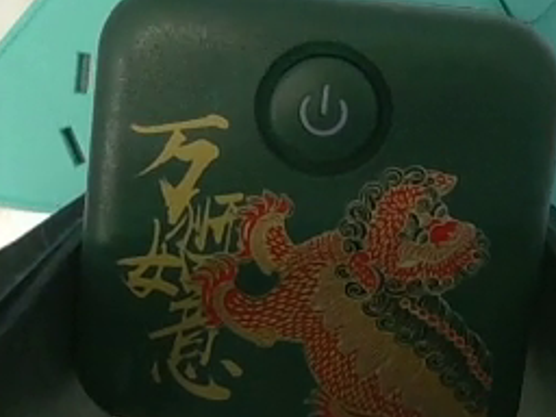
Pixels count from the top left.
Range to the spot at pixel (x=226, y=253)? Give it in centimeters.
About 10.3 centimeters.
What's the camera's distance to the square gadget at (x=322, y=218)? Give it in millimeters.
About 101 millimeters.
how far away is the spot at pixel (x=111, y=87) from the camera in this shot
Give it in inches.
About 4.0 inches.
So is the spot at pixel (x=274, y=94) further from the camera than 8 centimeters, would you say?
Yes.
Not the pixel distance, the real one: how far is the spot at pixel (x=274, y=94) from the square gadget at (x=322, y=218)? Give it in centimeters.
About 1.6 centimeters.
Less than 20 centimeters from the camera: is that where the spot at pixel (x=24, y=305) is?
Yes.
